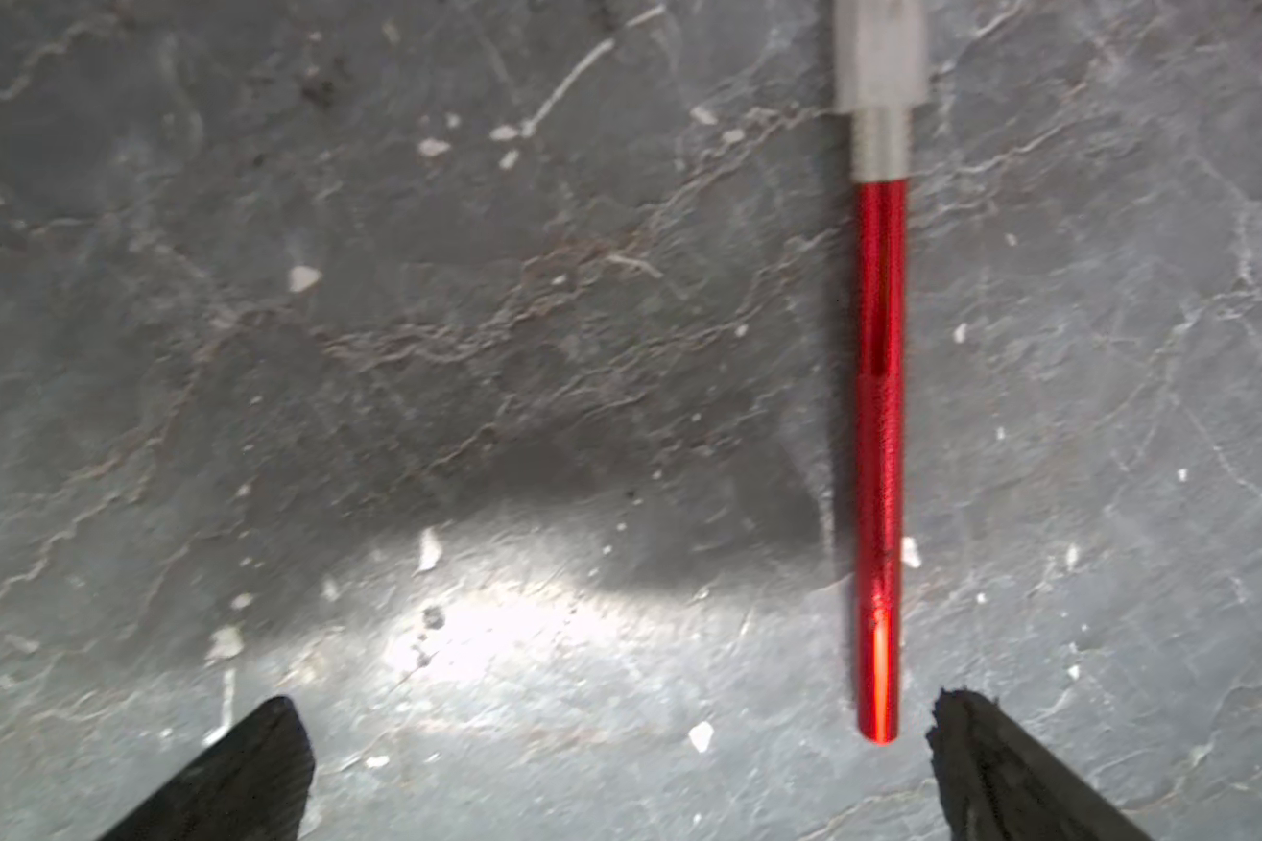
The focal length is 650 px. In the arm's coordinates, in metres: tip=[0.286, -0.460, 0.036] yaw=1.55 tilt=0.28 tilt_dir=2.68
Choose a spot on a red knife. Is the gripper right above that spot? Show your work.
Red knife: pixel (882, 467)
Spot straight below the gripper: (610, 654)
Gap right in the picture ≈ 0.044 m
Gap up in the picture ≈ 0.033 m
Picture right, in the arm's axes = (cos(yaw), sin(yaw)) = (cos(1.55), sin(1.55)) = (0.021, 1.000)
Picture up, in the arm's axes = (-sin(yaw), cos(yaw)) = (-1.000, 0.021)
Move = gap right · picture right + gap up · picture up = 0.044 · (0.021, 1.000) + 0.033 · (-1.000, 0.021) = (-0.032, 0.045) m
New position = tip + move = (0.286, -0.460) + (-0.032, 0.045) = (0.254, -0.415) m
Length of the move = √((-0.032)² + 0.045²) = 0.055 m
Lined up (within 0.02 m)? 0.055 ≥ 0.02, so no
